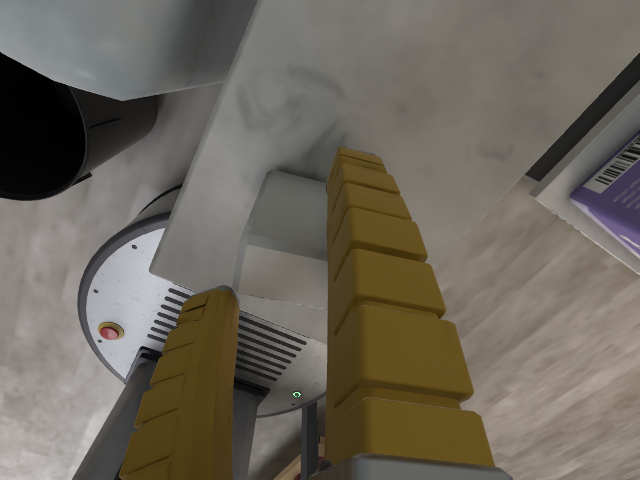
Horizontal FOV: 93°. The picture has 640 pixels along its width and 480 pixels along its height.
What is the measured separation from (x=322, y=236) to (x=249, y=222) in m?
0.031

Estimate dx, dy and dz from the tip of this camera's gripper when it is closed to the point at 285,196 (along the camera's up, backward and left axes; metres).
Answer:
(0.040, -0.018, 0.016)

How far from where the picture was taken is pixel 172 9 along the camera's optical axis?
13.1cm

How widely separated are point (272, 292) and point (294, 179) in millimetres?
82

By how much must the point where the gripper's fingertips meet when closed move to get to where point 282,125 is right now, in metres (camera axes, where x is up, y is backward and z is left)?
(0.085, -0.040, 0.021)

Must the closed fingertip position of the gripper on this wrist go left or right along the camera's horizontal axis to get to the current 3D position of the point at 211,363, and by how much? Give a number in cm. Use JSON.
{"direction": "left", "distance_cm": 3.5}

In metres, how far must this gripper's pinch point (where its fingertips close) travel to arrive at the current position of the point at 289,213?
0.033

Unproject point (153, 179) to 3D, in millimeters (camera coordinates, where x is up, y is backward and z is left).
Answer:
(139, -701, 383)

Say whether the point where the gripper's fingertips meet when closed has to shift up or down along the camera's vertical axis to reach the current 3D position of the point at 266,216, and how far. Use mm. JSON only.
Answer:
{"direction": "up", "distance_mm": 28}

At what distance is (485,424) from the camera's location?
124.7 cm

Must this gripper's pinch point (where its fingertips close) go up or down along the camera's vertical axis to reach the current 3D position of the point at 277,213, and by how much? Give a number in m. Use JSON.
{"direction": "up", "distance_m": 0.030}

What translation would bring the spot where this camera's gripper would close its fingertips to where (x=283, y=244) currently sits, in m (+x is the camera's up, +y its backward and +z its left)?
(0.016, 0.022, 0.013)

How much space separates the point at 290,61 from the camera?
0.164 metres

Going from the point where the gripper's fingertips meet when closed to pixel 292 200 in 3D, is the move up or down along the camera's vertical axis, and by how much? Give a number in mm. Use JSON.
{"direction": "up", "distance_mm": 38}

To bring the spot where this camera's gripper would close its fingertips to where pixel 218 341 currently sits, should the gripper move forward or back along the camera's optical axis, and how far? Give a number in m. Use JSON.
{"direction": "back", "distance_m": 0.029}

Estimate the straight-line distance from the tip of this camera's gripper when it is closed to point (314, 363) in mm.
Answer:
577

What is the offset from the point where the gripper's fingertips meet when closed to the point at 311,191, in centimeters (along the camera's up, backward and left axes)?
(4.6, -3.4, 0.3)

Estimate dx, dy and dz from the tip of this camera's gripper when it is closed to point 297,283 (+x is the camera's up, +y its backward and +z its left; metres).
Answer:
(0.000, 0.015, 0.008)

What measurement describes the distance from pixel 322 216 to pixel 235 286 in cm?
5.2

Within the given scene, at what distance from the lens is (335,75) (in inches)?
6.60
